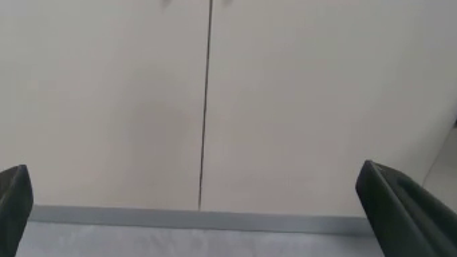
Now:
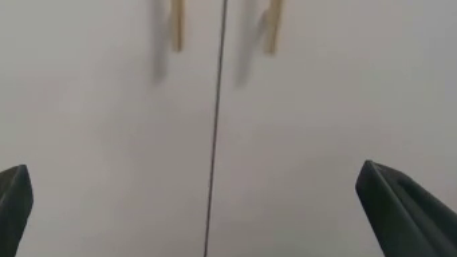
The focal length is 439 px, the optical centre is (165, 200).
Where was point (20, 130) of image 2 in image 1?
[63, 44]
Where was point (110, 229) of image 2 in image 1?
[127, 134]
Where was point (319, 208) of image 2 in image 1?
[289, 110]
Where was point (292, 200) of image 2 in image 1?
[268, 103]
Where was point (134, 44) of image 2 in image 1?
out of view
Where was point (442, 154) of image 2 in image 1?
[377, 60]
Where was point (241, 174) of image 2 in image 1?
[228, 81]
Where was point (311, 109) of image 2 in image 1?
[277, 23]
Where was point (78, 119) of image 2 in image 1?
[106, 34]
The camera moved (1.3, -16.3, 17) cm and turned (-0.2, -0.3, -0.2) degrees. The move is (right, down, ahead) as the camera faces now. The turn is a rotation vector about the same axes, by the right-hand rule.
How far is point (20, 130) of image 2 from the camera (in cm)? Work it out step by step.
Same point in image 1: (63, 44)
Lens distortion: small
Corrected for the turn = (63, 44) rotated by (0.2, 0.3, 0.2) degrees = (66, 42)
Disparity in y = 42 - 130 = -88 px
Pixels from centre = 42 - 200 = -158 px
Depth = (focal length · move down - pixels from centre · move ahead) / disparity = (439 · (-16.3) - (-158) · 17) / (-88) = (-7155.7 - (-2686)) / (-88) = -4469.7 / (-88) = 50.8 cm
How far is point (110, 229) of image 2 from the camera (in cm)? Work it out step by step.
Same point in image 1: (127, 134)
Lens distortion: small
Corrected for the turn = (127, 134) rotated by (0.2, 0.3, 0.2) degrees = (130, 132)
Disparity in y = 132 - 229 = -97 px
Pixels from centre = 132 - 200 = -68 px
Depth = (focal length · move down - pixels from centre · move ahead) / disparity = (439 · (-16.3) - (-68) · 17) / (-97) = (-7155.7 - (-1156)) / (-97) = -5999.7 / (-97) = 61.9 cm
